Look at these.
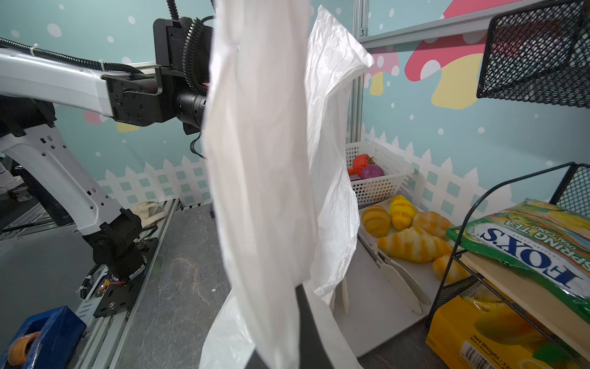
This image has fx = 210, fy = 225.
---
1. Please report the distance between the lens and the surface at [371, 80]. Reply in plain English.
The depth of the surface at [371, 80] is 72.2 centimeters.
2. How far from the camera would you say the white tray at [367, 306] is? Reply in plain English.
The distance from the camera to the white tray at [367, 306] is 37.3 centimeters.
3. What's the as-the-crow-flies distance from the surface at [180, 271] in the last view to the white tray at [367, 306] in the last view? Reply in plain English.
Between the surface at [180, 271] in the last view and the white tray at [367, 306] in the last view, the distance is 42.0 centimeters.
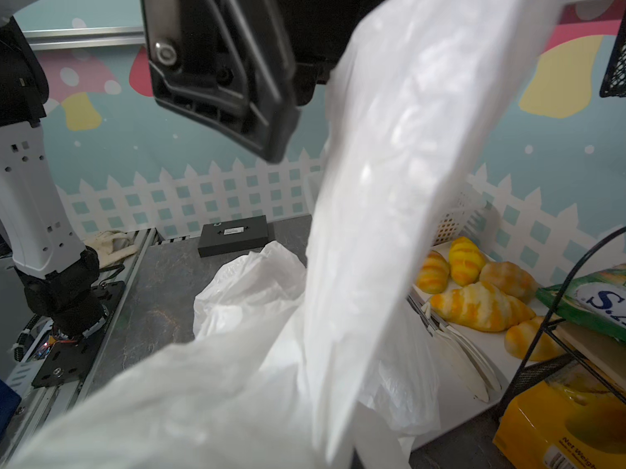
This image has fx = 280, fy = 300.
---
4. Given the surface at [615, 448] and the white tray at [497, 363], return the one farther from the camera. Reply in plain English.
Ranking the surface at [615, 448] and the white tray at [497, 363] by depth, the farther comes out as the white tray at [497, 363].
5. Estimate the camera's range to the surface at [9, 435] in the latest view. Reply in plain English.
The camera is separated from the surface at [9, 435] in the latest view by 36.1 centimeters.
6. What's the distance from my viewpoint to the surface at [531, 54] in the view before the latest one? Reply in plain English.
The image puts the surface at [531, 54] in the view before the latest one at a depth of 22.4 centimeters.
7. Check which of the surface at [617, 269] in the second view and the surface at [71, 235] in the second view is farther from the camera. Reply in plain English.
Out of the surface at [617, 269] in the second view and the surface at [71, 235] in the second view, the one further from the camera is the surface at [71, 235] in the second view.
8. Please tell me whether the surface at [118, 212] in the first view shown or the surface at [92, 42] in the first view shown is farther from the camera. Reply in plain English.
Between the surface at [92, 42] in the first view shown and the surface at [118, 212] in the first view shown, the one that lies farther from the camera is the surface at [92, 42] in the first view shown.
